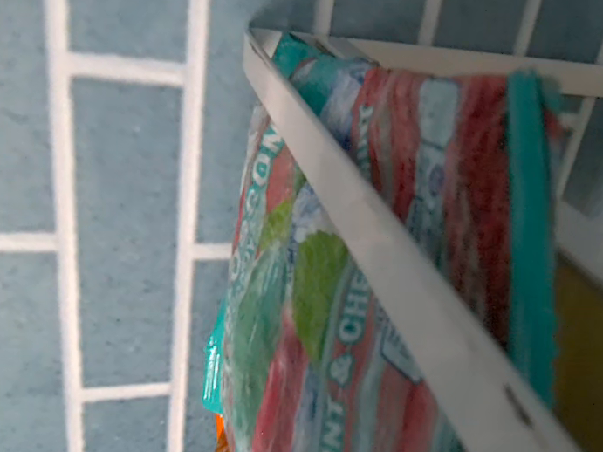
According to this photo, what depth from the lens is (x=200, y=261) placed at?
23.7cm

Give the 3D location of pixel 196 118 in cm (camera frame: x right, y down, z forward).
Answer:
(-3.5, -3.4, 21.2)

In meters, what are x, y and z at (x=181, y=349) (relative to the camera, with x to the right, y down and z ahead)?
(-0.049, 0.050, 0.253)

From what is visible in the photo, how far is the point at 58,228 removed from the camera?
0.715 ft

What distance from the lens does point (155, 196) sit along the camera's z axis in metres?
0.222

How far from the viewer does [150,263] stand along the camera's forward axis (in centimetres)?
23.3

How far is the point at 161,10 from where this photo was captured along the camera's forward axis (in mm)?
195

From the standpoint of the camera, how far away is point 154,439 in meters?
0.270

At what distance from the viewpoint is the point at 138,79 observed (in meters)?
0.203

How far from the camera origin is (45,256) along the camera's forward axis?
0.222 metres

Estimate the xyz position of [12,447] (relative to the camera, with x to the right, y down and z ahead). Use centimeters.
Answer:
(-11.8, 8.7, 25.4)

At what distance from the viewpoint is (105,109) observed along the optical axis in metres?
0.204
